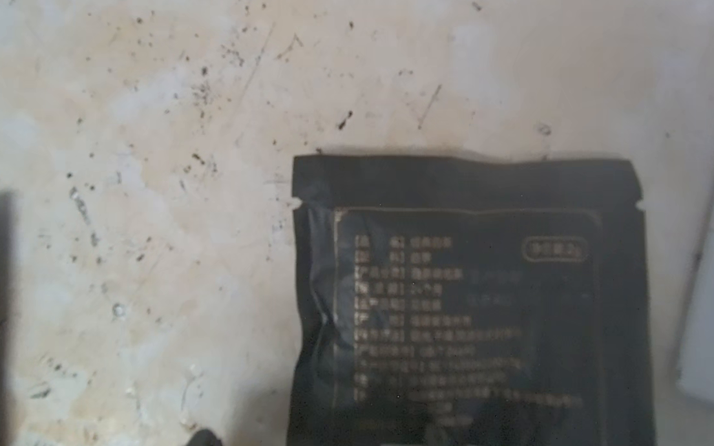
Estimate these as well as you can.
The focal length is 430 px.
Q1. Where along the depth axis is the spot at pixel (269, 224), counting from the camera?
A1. 10.6 cm

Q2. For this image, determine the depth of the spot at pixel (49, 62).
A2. 11.4 cm

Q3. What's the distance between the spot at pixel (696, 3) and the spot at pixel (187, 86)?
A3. 12.7 cm

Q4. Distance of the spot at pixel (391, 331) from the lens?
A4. 9.8 cm

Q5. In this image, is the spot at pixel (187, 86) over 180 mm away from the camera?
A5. no

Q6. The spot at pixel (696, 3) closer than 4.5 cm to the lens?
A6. no

